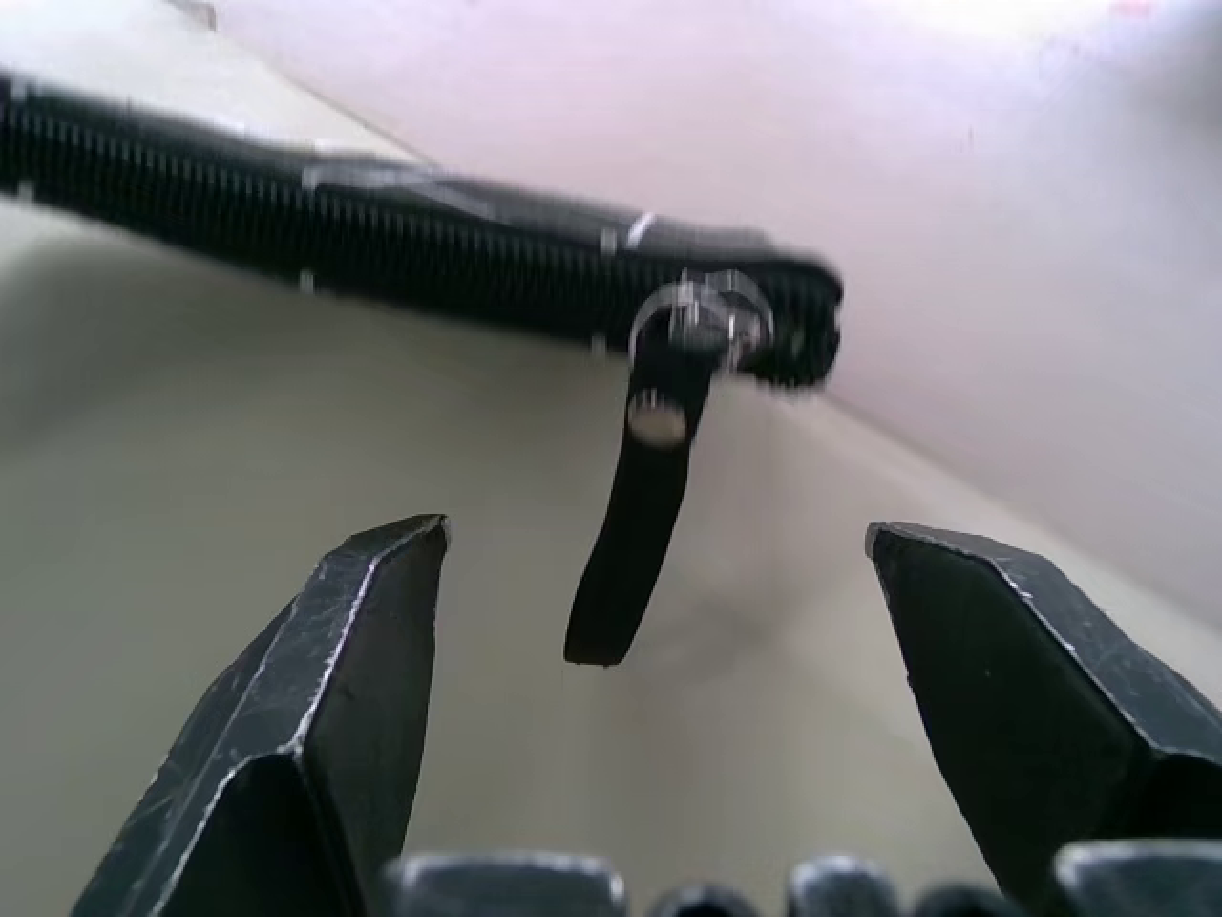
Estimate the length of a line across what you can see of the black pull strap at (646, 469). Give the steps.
Physical span ≈ 4.5 cm
Edges: (591, 663), (681, 349)
Apparent span = sqrt((681 - 591)^2 + (663 - 349)^2) = 327 px
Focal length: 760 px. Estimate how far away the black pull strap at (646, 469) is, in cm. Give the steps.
Depth = focal length * physical span / apparent span = 760 * 4.5 / 327 = 10.5 cm
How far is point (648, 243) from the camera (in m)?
0.125
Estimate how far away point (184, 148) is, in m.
0.141
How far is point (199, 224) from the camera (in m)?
0.144
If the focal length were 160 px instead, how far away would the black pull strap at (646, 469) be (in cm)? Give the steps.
Depth = focal length * physical span / apparent span = 160 * 4.5 / 327 = 2.2 cm
